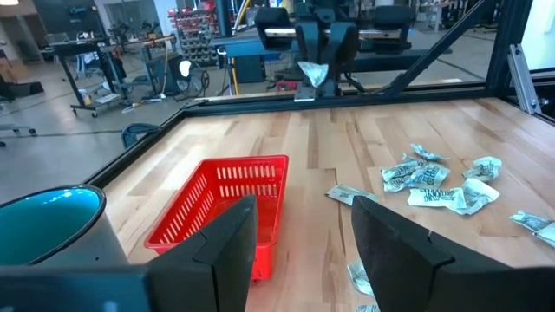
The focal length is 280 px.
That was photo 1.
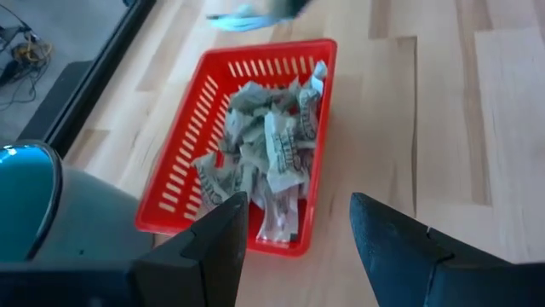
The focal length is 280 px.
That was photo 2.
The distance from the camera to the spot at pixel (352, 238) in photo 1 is 28.8 centimeters.
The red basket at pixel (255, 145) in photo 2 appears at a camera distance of 19.3 centimeters.
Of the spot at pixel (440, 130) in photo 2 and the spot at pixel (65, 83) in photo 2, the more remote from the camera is the spot at pixel (65, 83) in photo 2.
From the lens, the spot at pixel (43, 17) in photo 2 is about 264.8 centimeters away.
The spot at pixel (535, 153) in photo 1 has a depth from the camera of 38.6 centimeters.
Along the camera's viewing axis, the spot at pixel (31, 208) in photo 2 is 20.0 centimeters out.
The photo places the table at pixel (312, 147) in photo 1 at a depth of 48.2 centimeters.
